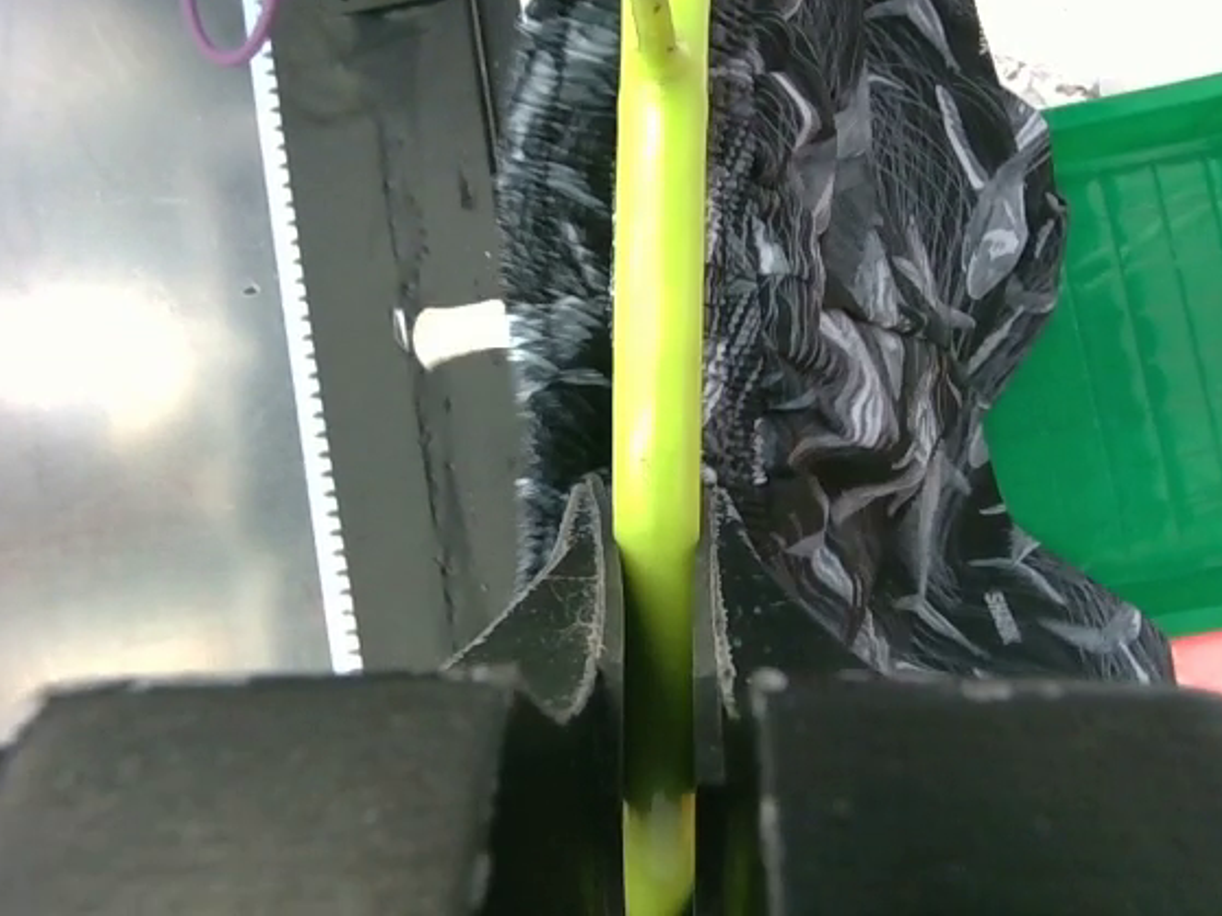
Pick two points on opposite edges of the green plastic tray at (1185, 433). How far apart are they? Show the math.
Physical size ~ 25.0 cm
Edge pixels: (1184, 84), (1184, 632)
Apparent size = 632 - 84 = 548 px
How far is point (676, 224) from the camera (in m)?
0.111
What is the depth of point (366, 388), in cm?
47.0
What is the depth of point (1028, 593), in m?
0.373
